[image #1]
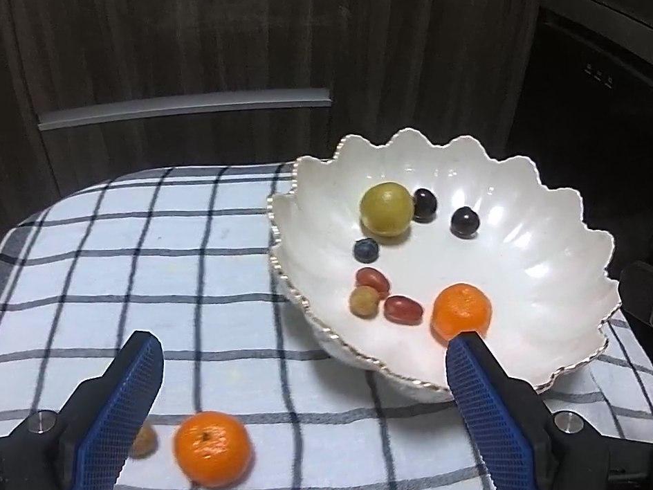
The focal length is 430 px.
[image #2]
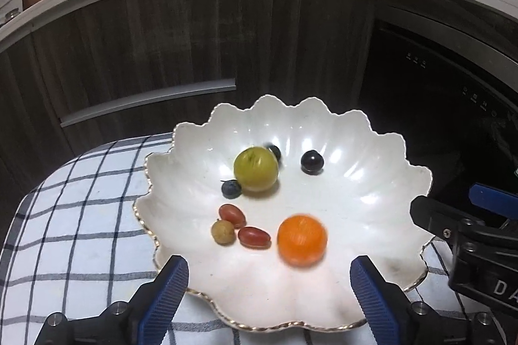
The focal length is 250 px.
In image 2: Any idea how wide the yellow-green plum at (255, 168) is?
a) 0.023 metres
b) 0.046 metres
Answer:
b)
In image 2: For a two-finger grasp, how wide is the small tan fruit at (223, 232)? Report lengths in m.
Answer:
0.023 metres
